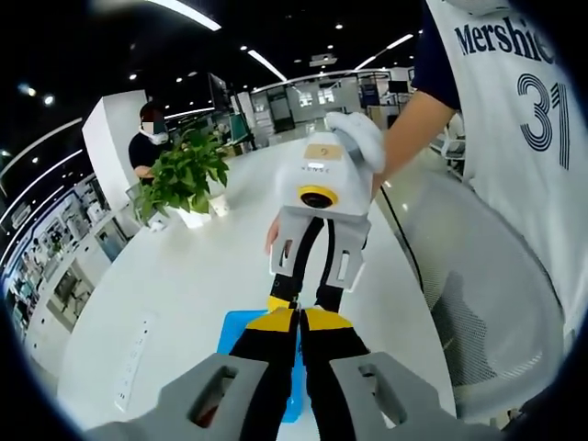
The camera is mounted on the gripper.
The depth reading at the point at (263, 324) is 0.087 metres.
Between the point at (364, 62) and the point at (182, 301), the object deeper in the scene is the point at (364, 62).
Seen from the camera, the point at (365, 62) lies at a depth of 4.087 metres.
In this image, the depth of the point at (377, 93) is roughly 4.639 metres.
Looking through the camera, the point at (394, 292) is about 0.290 metres away.
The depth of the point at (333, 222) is 0.175 metres.
